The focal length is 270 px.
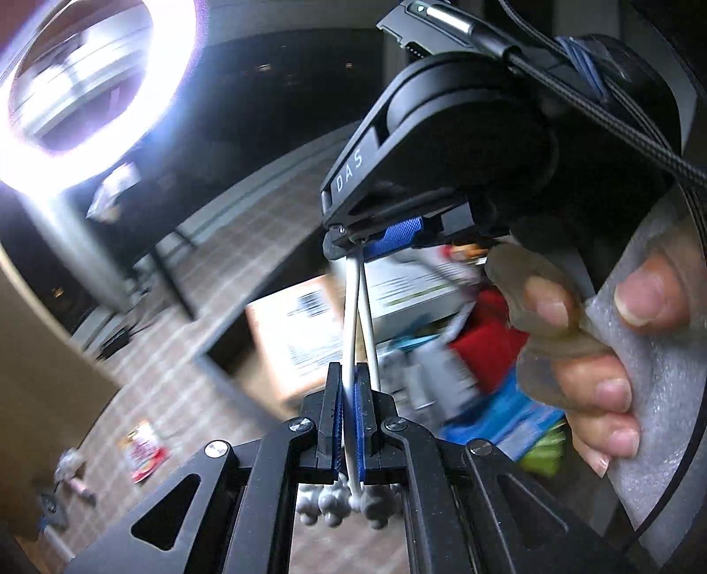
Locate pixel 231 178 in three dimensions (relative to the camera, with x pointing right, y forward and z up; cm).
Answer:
(-22.0, 43.9, 22.7)

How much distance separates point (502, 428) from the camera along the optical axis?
0.524 ft

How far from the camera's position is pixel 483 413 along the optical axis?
0.174m

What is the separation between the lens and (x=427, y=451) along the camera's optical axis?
70 millimetres

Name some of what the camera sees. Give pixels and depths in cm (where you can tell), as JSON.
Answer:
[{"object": "red-and-yellow sachet", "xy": [142, 451], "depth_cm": 19.9}, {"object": "white looped band", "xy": [354, 318]}, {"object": "dark bin", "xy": [230, 340], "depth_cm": 25.5}, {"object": "pink tube", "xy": [80, 486]}, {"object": "bright ring light", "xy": [89, 88]}, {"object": "cardboard box", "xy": [296, 336], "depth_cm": 22.3}]

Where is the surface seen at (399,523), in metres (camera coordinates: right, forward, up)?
(0.043, 0.171, -0.191)

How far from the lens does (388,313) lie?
218mm

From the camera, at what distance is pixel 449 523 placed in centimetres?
4.1

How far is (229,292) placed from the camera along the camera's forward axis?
31.5 cm

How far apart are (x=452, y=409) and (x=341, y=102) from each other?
2.244 ft

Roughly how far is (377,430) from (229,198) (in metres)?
0.468

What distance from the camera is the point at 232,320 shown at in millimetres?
248

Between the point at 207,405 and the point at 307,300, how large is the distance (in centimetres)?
15.2

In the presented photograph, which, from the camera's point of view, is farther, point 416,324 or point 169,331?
point 169,331

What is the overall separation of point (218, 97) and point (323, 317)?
0.412 m

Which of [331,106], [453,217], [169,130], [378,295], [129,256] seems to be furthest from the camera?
[331,106]

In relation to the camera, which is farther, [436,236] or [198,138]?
[198,138]

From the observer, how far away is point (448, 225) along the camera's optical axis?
13.0 cm
